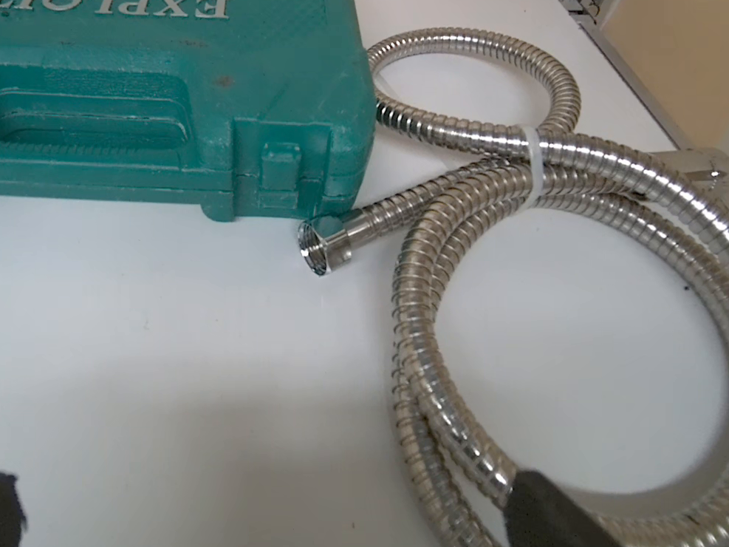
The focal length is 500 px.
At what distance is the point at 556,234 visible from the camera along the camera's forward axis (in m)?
0.25

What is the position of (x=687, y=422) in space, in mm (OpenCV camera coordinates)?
(111, 48, 216)

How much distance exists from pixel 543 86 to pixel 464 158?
0.406 ft

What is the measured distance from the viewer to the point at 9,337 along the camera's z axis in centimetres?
16.6

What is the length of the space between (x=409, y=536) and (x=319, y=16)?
0.21m

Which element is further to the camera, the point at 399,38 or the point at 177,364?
the point at 399,38

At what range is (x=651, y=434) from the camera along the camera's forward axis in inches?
8.21

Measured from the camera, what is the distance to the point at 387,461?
0.568ft

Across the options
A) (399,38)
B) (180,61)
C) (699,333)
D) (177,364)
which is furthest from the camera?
(399,38)

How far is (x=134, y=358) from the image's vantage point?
17.4 cm

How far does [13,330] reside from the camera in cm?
16.7

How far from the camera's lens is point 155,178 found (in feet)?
0.62

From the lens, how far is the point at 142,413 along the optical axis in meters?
0.16

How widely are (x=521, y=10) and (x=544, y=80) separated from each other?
0.327 feet

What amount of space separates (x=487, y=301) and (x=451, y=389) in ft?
0.18

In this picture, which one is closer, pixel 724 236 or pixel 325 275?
pixel 325 275

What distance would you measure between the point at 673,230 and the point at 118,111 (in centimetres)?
25.6

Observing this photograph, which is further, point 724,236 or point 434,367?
point 724,236

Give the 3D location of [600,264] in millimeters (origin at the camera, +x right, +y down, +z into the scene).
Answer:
(100, -5, 251)

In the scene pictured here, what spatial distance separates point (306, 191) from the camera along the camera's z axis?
0.21m

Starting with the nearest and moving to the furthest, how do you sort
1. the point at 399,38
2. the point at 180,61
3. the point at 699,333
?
the point at 180,61 → the point at 699,333 → the point at 399,38

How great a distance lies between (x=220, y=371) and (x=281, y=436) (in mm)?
31

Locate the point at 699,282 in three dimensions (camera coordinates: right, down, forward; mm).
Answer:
(138, 2, 252)
